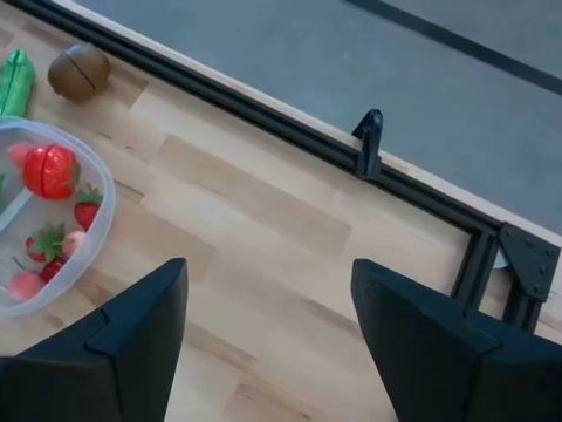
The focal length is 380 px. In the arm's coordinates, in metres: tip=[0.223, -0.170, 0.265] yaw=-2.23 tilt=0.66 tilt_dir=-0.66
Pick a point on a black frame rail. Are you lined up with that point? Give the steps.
Black frame rail: at (533, 253)
Going straight down, the gripper lands at: (254, 314)
Gap right in the image ≈ 0.273 m
Gap up in the image ≈ 0.058 m
Image right, in the arm's axes = (cos(yaw), sin(yaw)) = (cos(-2.23), sin(-2.23)) = (-0.612, -0.790)
Image up, in the arm's axes = (-sin(yaw), cos(yaw)) = (0.790, -0.612)
Move = gap right × image right + gap up × image up = 0.273 × (-0.612, -0.790) + 0.058 × (0.790, -0.612) = (-0.121, -0.251) m
New position = tip + move = (0.223, -0.170) + (-0.121, -0.251) = (0.102, -0.421) m
Distance to move = √((-0.121)² + (-0.251)²) = 0.279 m
Lined up (within 0.02 m)? 0.279 ≥ 0.02, so no
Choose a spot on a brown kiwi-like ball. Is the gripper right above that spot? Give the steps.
Brown kiwi-like ball: at (80, 68)
Going straight down, the gripper lands at: (254, 314)
Gap right in the image ≈ -0.181 m
Gap up in the image ≈ 0.240 m
Image right, in the arm's axes = (cos(yaw), sin(yaw)) = (cos(-2.23), sin(-2.23)) = (-0.612, -0.790)
Image up, in the arm's axes = (-sin(yaw), cos(yaw)) = (0.790, -0.612)
Move = gap right × image right + gap up × image up = -0.181 × (-0.612, -0.790) + 0.240 × (0.790, -0.612) = (0.300, -0.004) m
New position = tip + move = (0.223, -0.170) + (0.300, -0.004) = (0.523, -0.174) m
Distance to move = √(0.300² + (-0.004)²) = 0.300 m
Lined up (within 0.02 m)? 0.300 ≥ 0.02, so no
